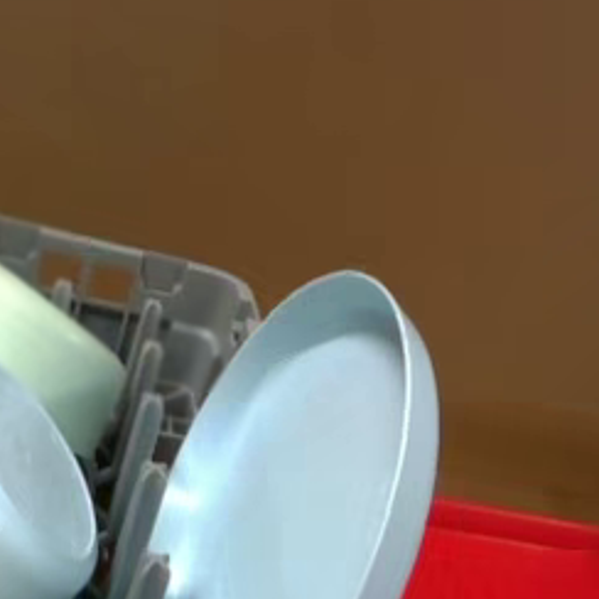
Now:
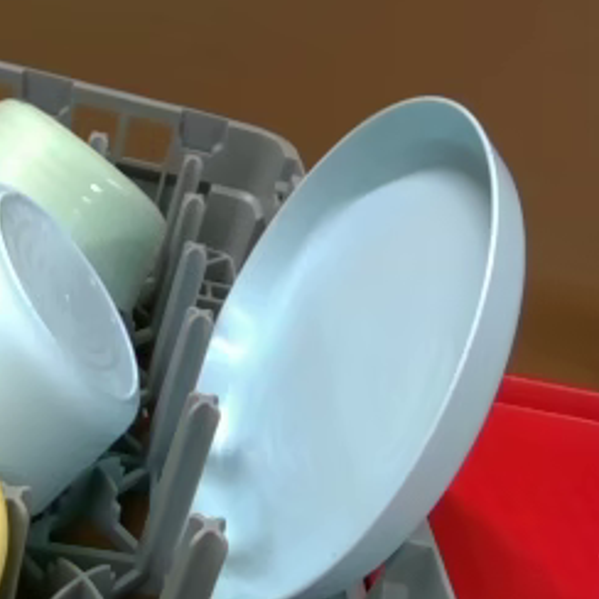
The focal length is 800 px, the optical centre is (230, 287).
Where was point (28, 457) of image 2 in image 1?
out of view
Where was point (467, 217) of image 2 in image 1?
[387, 377]
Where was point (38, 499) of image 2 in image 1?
out of view
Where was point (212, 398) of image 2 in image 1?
[163, 557]
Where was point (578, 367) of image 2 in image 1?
[527, 489]
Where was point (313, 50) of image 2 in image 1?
[268, 190]
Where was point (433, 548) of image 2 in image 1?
out of view
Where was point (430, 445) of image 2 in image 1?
out of view
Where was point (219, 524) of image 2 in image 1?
out of view
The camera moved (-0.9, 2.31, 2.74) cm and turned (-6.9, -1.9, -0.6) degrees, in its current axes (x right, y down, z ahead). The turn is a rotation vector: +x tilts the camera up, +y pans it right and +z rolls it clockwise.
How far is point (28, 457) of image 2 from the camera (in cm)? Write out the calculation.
Match in image 1: out of view, so can't triangulate
Estimated depth: about 23.8 cm
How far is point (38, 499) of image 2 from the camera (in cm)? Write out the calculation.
Match in image 1: out of view, so can't triangulate
Estimated depth: about 25.4 cm
